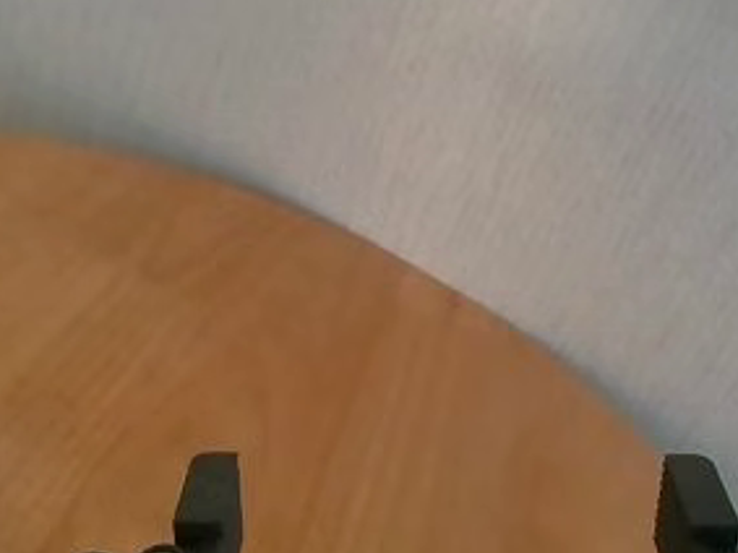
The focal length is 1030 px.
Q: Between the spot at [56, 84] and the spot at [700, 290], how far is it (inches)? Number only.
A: 16.0
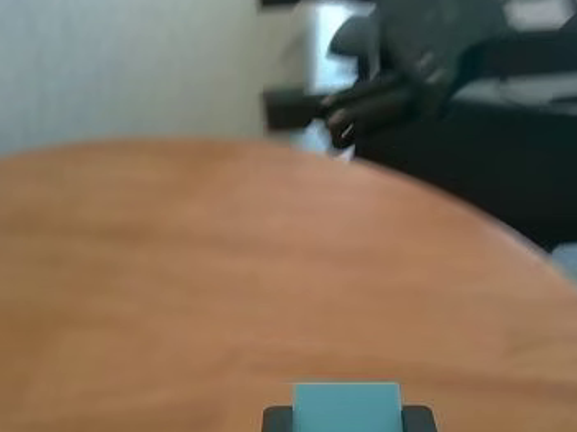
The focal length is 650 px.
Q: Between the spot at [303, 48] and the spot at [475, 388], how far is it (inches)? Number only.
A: 41.4
